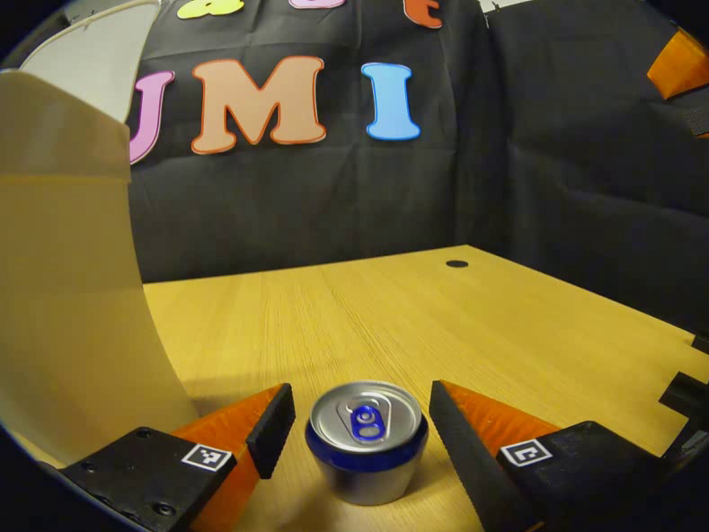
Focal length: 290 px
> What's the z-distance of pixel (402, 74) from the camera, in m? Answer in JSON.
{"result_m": 0.608}
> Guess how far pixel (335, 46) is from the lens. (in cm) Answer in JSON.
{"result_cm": 55.1}
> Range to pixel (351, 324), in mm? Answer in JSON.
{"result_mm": 402}
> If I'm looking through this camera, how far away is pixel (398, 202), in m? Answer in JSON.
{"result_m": 0.743}
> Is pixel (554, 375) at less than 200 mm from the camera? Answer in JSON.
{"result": false}
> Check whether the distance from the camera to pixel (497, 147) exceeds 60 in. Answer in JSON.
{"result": false}
